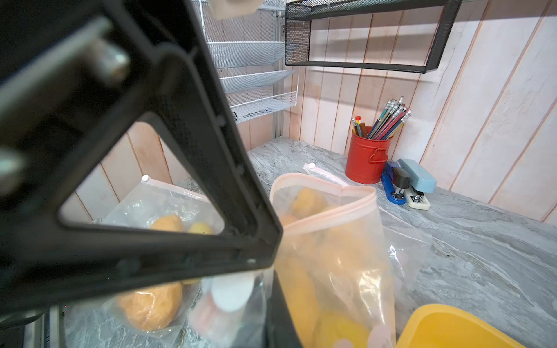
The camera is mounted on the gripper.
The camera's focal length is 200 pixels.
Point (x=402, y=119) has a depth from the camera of 44.2 cm.
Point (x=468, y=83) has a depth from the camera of 42.2 cm.
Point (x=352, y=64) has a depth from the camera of 47.9 cm.
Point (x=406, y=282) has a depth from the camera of 30.2 cm.
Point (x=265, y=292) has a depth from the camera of 7.7 cm.
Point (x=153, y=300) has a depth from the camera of 24.3 cm.
